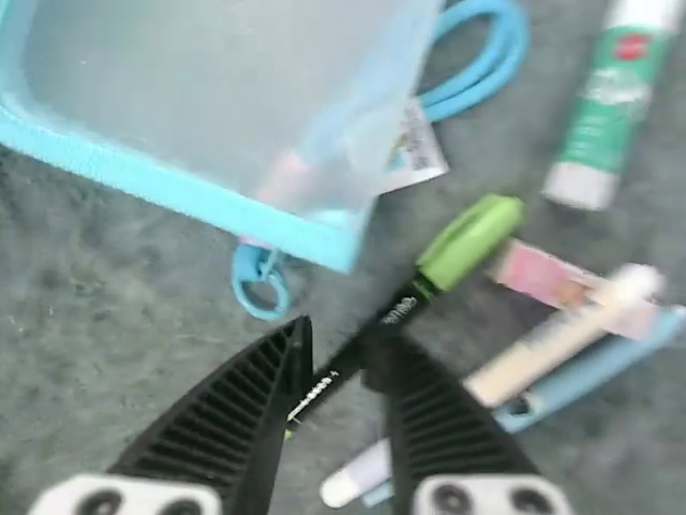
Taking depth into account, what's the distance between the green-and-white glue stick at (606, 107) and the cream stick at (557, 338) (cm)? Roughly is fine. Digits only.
8

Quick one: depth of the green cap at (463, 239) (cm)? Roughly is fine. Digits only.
17

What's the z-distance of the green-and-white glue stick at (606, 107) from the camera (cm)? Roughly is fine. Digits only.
16

